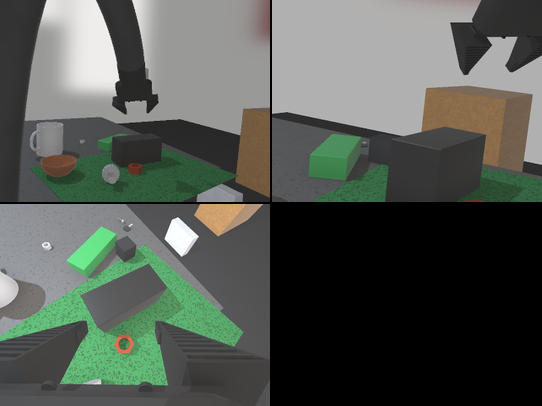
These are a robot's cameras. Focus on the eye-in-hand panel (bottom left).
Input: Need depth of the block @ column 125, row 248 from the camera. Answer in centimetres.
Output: The depth is 31.5 cm.
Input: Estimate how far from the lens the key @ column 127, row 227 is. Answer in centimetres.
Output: The key @ column 127, row 227 sits about 40.3 cm away.
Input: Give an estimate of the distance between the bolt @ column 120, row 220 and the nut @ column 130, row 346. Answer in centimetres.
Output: Best guess: 42.7 cm.
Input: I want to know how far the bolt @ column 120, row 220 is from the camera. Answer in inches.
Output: About 16.0 in.
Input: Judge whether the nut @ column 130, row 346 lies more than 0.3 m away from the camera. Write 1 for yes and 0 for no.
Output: 0
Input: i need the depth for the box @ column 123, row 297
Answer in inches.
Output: 8.7 in or so.
